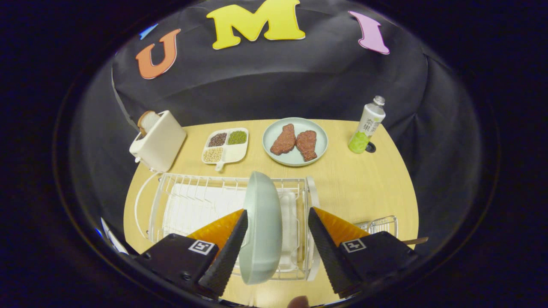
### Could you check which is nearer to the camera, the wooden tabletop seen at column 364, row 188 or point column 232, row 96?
The wooden tabletop seen at column 364, row 188

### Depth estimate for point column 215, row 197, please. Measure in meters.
0.339m

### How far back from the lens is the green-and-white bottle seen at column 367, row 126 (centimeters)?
30.4cm

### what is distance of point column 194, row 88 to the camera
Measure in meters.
0.462m

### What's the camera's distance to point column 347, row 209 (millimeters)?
300mm

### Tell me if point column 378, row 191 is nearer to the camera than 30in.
Yes

